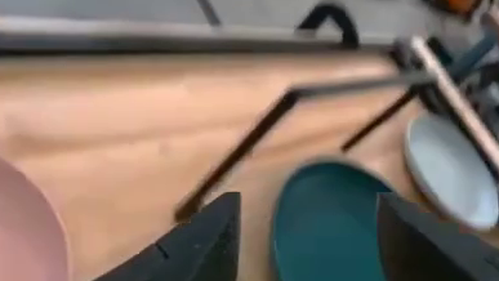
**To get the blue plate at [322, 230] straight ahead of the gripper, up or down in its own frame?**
Down.

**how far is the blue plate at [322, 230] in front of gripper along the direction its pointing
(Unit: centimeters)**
23.8 centimeters.

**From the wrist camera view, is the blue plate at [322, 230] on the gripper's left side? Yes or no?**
No.

